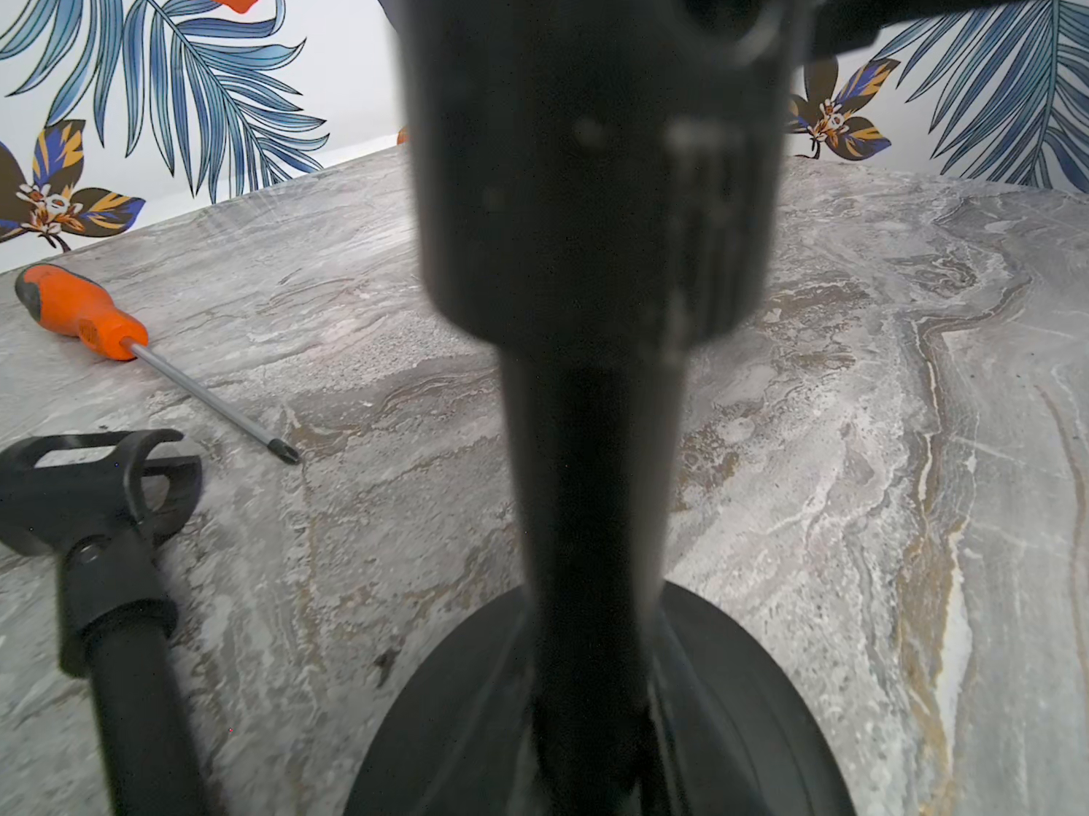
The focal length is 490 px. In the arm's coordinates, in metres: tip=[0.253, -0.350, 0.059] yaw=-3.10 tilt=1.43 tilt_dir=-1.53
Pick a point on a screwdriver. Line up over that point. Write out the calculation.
Screwdriver: at (68, 305)
Spot straight below the gripper: (604, 750)
Error right in the image ≈ -0.285 m
Error up in the image ≈ 0.184 m
Image right, in the arm's axes = (cos(yaw), sin(yaw)) = (cos(-3.10), sin(-3.10)) = (-0.999, -0.042)
Image up, in the arm's axes = (-sin(yaw), cos(yaw)) = (0.042, -0.999)
Move = error right × image right + error up × image up = -0.285 × (-0.999, -0.042) + 0.184 × (0.042, -0.999) = (0.292, -0.172) m
Goal = tip + move = (0.253, -0.350) + (0.292, -0.172) = (0.545, -0.522) m
Distance to move = √(0.292² + (-0.172)²) = 0.339 m
Lined up before the move (within 0.02 m)? 0.339 ≥ 0.02, so no
